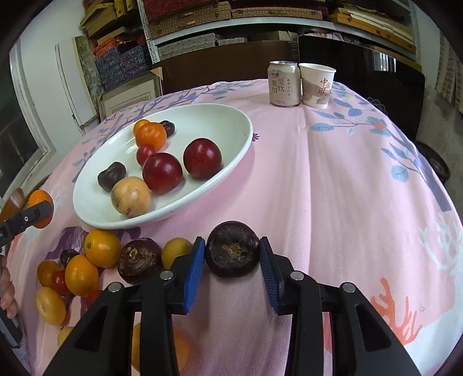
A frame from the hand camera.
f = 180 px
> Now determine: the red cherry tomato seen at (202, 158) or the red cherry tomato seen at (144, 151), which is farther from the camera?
the red cherry tomato seen at (144, 151)
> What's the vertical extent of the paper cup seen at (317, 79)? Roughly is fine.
8 cm
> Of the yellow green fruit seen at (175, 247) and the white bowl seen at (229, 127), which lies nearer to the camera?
the yellow green fruit
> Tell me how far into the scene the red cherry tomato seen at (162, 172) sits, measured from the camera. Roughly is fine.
15 cm
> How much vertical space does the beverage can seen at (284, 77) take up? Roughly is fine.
8 cm
